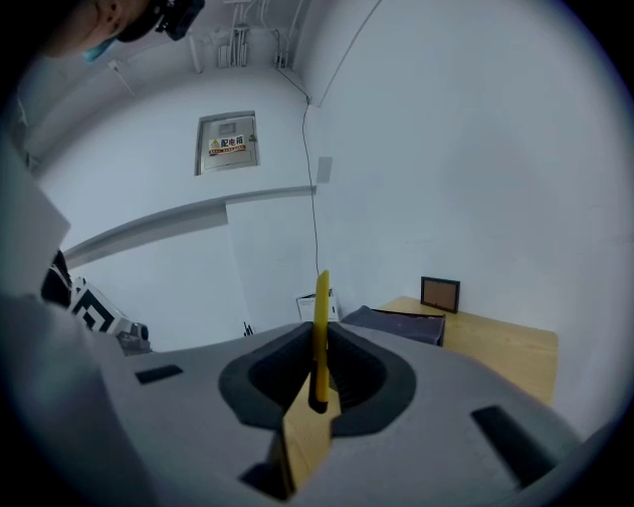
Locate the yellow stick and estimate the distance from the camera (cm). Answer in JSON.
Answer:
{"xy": [321, 337], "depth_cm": 10.3}

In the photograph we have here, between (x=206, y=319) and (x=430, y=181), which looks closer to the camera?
(x=430, y=181)

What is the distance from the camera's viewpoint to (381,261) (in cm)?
72.2

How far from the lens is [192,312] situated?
0.916 metres

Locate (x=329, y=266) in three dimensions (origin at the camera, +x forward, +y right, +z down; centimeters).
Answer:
(113.3, 9.1, 9.9)

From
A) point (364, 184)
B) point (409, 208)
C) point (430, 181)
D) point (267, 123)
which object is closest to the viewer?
point (430, 181)

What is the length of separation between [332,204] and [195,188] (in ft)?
3.164

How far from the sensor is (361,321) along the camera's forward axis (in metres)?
0.380

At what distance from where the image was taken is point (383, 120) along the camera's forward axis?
48.0 centimetres

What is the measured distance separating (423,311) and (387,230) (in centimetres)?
37.1

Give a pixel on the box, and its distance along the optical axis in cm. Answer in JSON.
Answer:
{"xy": [395, 323], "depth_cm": 33.6}

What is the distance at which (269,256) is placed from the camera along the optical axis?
3.313ft

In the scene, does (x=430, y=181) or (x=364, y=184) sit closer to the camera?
(x=430, y=181)

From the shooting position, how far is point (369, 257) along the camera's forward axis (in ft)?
2.645

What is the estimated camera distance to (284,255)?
104.1 centimetres

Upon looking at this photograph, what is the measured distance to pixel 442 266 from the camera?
426 mm

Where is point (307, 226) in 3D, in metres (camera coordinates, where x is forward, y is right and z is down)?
(1.086, -0.066, -0.197)

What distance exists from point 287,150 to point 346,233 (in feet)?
2.465

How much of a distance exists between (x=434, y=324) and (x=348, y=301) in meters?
0.836
